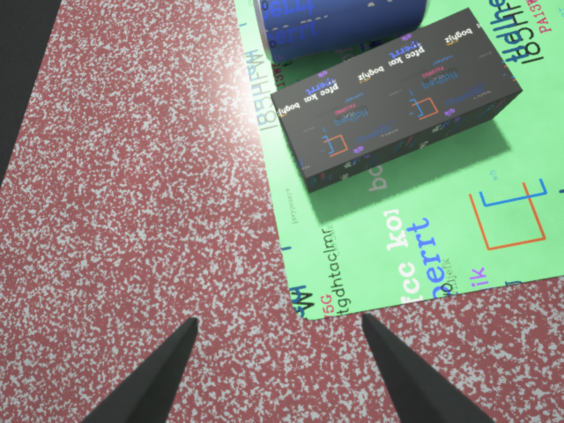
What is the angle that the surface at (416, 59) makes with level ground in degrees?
0 deg
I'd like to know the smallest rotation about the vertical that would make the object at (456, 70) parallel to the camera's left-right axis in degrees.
21 deg
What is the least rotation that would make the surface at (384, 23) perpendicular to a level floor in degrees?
6 deg
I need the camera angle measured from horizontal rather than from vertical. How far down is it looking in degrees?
76 deg
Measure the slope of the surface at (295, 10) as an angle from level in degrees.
44 deg
